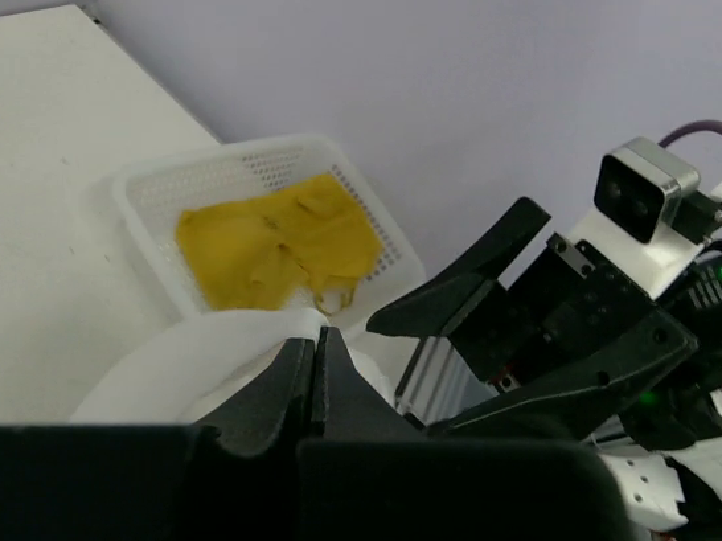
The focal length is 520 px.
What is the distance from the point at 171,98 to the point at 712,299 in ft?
2.296

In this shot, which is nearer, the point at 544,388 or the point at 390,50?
the point at 544,388

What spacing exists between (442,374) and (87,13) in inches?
29.48

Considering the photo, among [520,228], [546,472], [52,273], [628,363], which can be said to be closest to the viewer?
[546,472]

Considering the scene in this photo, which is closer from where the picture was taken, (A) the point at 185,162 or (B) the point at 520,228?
(B) the point at 520,228

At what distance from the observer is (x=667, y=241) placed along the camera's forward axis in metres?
0.272

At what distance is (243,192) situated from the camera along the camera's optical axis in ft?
2.257

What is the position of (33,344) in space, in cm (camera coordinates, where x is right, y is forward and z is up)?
(-30.3, 46.4, -6.9)

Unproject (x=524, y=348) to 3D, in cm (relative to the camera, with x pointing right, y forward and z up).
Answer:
(9.5, 30.4, -4.5)

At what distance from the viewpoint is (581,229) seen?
0.988 feet

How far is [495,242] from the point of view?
30.3cm

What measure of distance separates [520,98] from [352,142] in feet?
0.755

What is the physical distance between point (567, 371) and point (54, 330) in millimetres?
456

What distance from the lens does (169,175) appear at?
545 millimetres

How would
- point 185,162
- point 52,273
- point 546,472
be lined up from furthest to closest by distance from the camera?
point 185,162 > point 52,273 > point 546,472

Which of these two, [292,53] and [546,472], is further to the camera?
[292,53]

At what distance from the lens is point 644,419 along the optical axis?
35.6 cm

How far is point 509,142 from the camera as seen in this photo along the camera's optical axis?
0.641 metres

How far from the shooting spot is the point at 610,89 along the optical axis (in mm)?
567

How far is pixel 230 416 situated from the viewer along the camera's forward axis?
3.20 inches

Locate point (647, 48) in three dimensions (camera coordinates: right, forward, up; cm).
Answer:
(29.1, 53.4, 22.6)

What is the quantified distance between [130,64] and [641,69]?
0.652 metres
